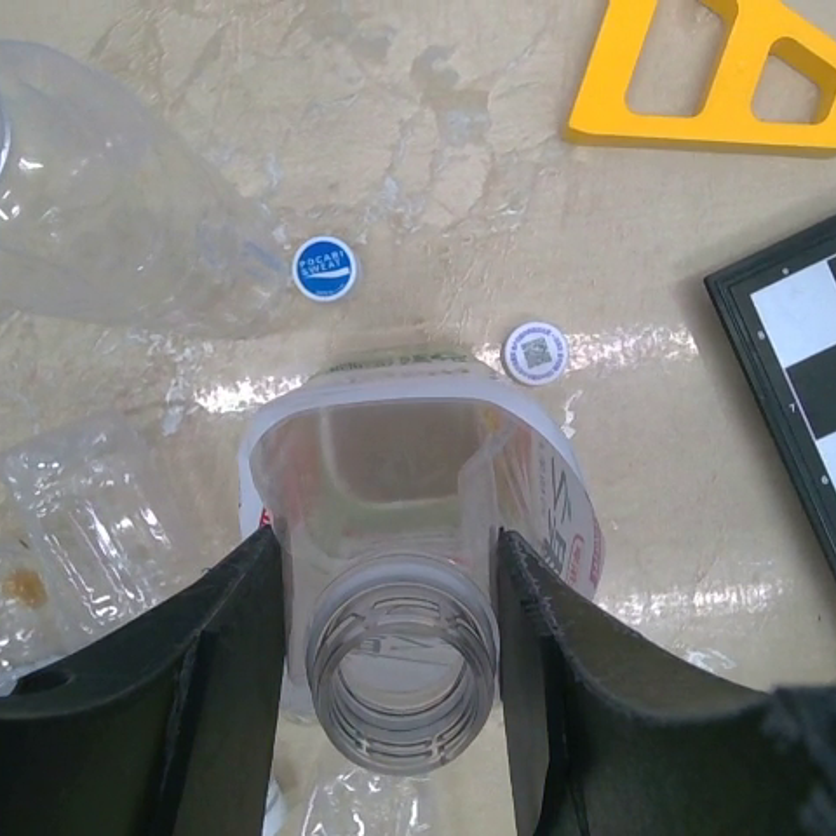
**Cutting a strip off one side of this photo to lose the white cap located at <533, 349> but keep the labelled bottle located at <385, 462>, which side should I cut, right or left?**
right

**If a sonar at the camera pinged, whose echo would come back first, the white cap located at <533, 349> or the labelled bottle located at <385, 462>?**
the labelled bottle

**If this image were projected onto a thin translucent screen, which side of the white cap located at <533, 349> would the blue cap located at <324, 269> seem to be on, left or right, to someone standing beside the projector?**
left

